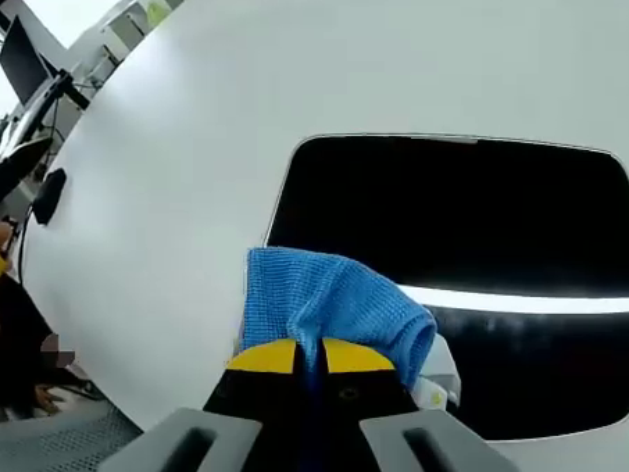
Q1. distance the spot at pixel (196, 375) and the white table at (292, 52)
Use millimeters. Digits only.
A1. 294

Q2. How far from the camera would you say the white table at (292, 52) is? Use millimeters. Digits only.
A2. 254

Q3. Along the viewing direction, how far away is the spot at pixel (86, 335)? Use millimeters. Digits only.
A3. 197

Q4. What distance separates the spot at pixel (217, 36) from the camera? Use millimeters. Digits only.
A4. 348

Q5. Please verify whether the lens is less than 60 millimetres from the blue cleaning cloth at (326, 304).
A5. No

Q6. What is the depth value of the spot at pixel (196, 375)? Use millimeters. Digits only.
A6. 153

Q7. How far does the spot at pixel (192, 89) lie from the point of view of this shot? Use millimeters. Digits only.
A7. 293

